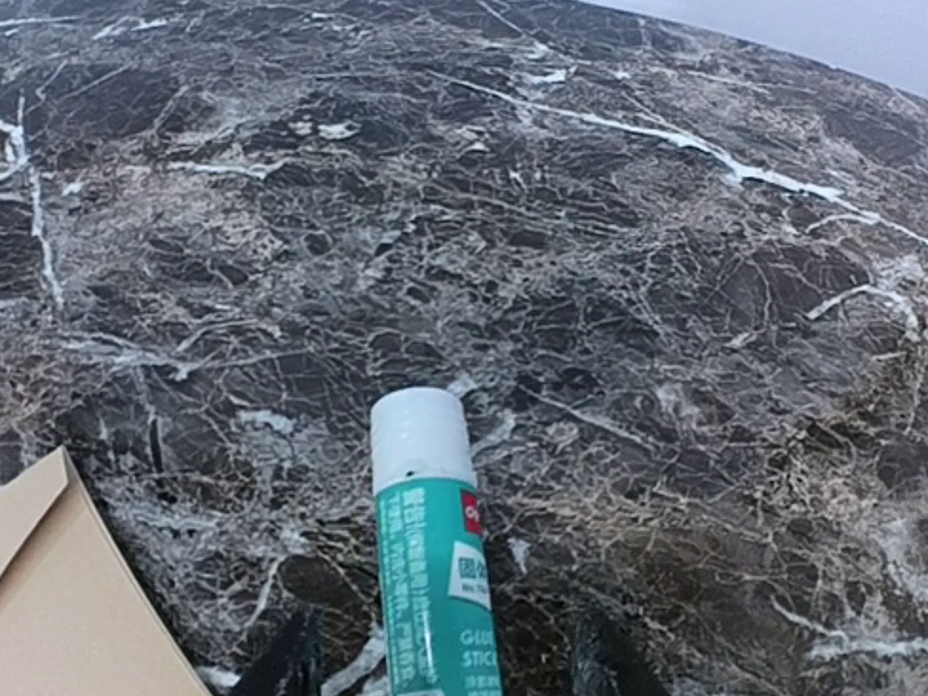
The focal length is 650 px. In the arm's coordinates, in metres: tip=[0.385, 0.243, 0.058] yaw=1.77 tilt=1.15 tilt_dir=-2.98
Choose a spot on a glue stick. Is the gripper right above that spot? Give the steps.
Glue stick: at (447, 695)
Spot straight below the gripper: (436, 664)
Offset right in the picture ≈ 0.002 m
Offset up in the picture ≈ -0.006 m
Picture right, in the arm's axes = (cos(yaw), sin(yaw)) = (cos(1.77), sin(1.77)) = (-0.198, 0.980)
Picture up, in the arm's axes = (-sin(yaw), cos(yaw)) = (-0.980, -0.198)
Move = offset right * picture right + offset up * picture up = 0.002 * (-0.198, 0.980) + (-0.006) * (-0.980, -0.198) = (0.005, 0.003) m
Goal = tip + move = (0.385, 0.243) + (0.005, 0.003) = (0.390, 0.246) m
Length of the move = sqrt(0.005^2 + 0.003^2) = 0.006 m
Lined up (within 0.02 m)? 0.006 < 0.02, so yes
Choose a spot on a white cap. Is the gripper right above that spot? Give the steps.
White cap: at (417, 425)
Spot straight below the gripper: (436, 664)
Offset right in the picture ≈ -0.005 m
Offset up in the picture ≈ 0.054 m
Picture right, in the arm's axes = (cos(yaw), sin(yaw)) = (cos(1.77), sin(1.77)) = (-0.198, 0.980)
Picture up, in the arm's axes = (-sin(yaw), cos(yaw)) = (-0.980, -0.198)
Move = offset right * picture right + offset up * picture up = -0.005 * (-0.198, 0.980) + 0.054 * (-0.980, -0.198) = (-0.052, -0.016) m
Goal = tip + move = (0.385, 0.243) + (-0.052, -0.016) = (0.333, 0.227) m
Length of the move = sqrt((-0.052)^2 + (-0.016)^2) = 0.054 m
Lined up (within 0.02 m)? 0.054 >= 0.02, so no
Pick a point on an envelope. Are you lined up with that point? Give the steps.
Envelope: at (12, 643)
Spot straight below the gripper: (436, 664)
Offset right in the picture ≈ -0.102 m
Offset up in the picture ≈ -0.006 m, ignoring height (the point only appears above the landing spot because of the viewpoint)
Picture right, in the arm's axes = (cos(yaw), sin(yaw)) = (cos(1.77), sin(1.77)) = (-0.198, 0.980)
Picture up, in the arm's axes = (-sin(yaw), cos(yaw)) = (-0.980, -0.198)
Move = offset right * picture right + offset up * picture up = -0.102 * (-0.198, 0.980) + (-0.006) * (-0.980, -0.198) = (0.026, -0.099) m
Goal = tip + move = (0.385, 0.243) + (0.026, -0.099) = (0.411, 0.144) m
Length of the move = sqrt(0.026^2 + (-0.099)^2) = 0.102 m
Lined up (within 0.02 m)? 0.102 >= 0.02, so no
